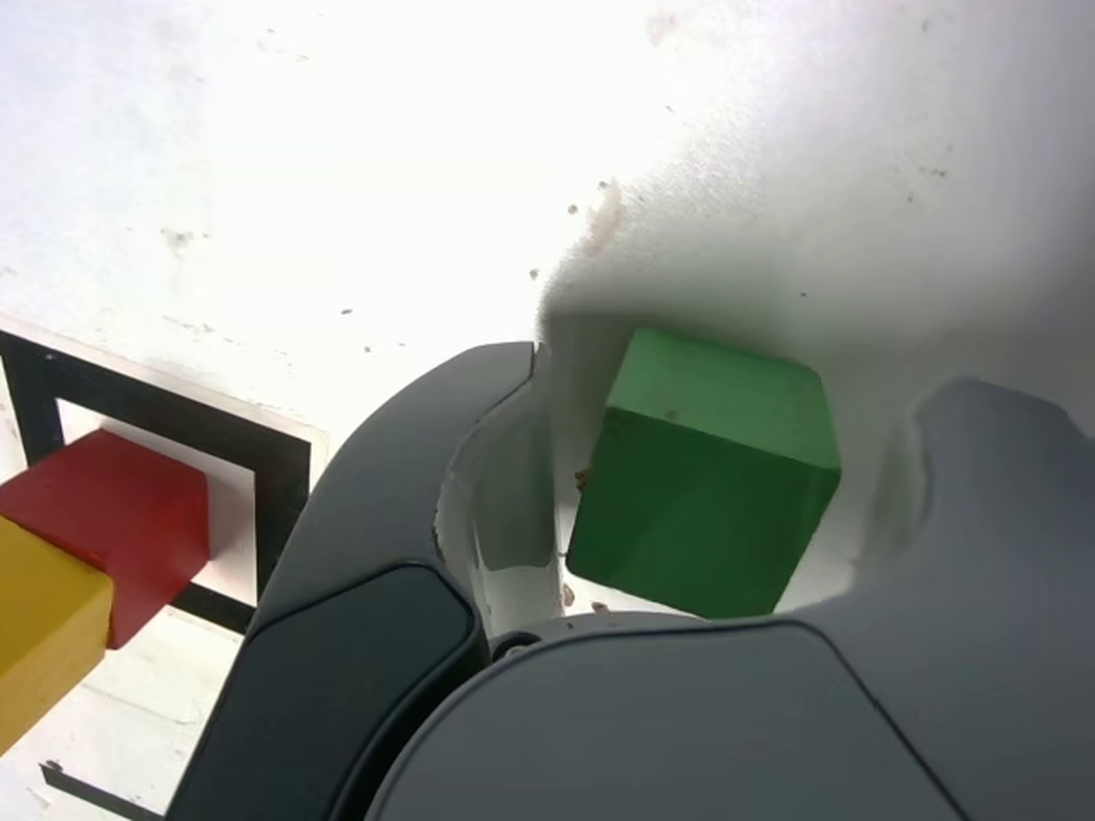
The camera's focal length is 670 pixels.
**Question:** Quick check: width of the green cube near (712, 471)? Give it in centimeters. Round it. Just the number.
**Answer:** 4

**Question:** How far from the camera would you say the green cube near (712, 471) is? Give it in centimeters. Round it. Just the number.
**Answer:** 11

